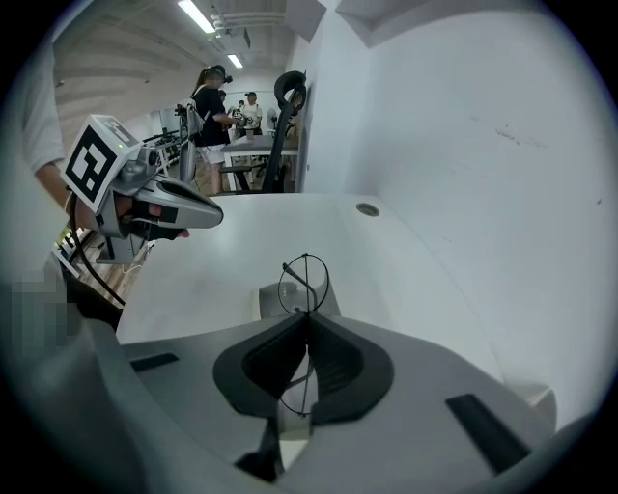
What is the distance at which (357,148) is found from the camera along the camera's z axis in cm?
52.0

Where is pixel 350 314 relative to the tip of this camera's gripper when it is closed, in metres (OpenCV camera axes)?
(0.058, 0.039, 0.074)

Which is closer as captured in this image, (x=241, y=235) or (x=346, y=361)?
(x=346, y=361)

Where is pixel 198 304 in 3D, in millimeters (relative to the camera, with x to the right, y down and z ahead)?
(-154, 81, 162)

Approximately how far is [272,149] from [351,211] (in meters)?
0.380

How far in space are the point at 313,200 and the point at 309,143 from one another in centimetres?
33.2

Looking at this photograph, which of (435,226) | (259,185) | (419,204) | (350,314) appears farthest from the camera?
(259,185)

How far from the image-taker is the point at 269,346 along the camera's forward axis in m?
0.066

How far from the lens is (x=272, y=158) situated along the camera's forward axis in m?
0.497

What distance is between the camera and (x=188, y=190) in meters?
0.152

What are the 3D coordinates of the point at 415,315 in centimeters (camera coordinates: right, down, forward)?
(15.8, 10.6, 18.2)

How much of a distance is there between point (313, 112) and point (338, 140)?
154mm

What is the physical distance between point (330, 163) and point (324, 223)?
0.436m

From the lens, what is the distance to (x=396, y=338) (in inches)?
2.51

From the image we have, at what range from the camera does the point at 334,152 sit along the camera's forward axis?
0.572 m

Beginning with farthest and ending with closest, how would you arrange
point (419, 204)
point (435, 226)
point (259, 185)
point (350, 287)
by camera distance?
point (259, 185) → point (419, 204) → point (435, 226) → point (350, 287)

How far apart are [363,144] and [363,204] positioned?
0.924 ft

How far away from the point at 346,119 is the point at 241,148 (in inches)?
32.16

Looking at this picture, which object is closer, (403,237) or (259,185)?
(403,237)

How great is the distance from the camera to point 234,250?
236mm

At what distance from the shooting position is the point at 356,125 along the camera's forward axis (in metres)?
0.485

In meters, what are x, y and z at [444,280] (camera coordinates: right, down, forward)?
(0.265, 0.070, 0.226)

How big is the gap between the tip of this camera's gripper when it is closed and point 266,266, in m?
0.133

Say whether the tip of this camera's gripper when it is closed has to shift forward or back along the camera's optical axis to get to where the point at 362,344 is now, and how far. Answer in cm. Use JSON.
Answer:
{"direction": "back", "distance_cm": 4.4}

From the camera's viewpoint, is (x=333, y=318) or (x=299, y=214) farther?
(x=299, y=214)

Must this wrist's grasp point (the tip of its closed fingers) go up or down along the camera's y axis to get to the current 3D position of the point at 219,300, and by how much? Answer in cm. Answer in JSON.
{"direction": "down", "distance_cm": 2.3}

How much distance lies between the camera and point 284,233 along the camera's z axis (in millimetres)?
280
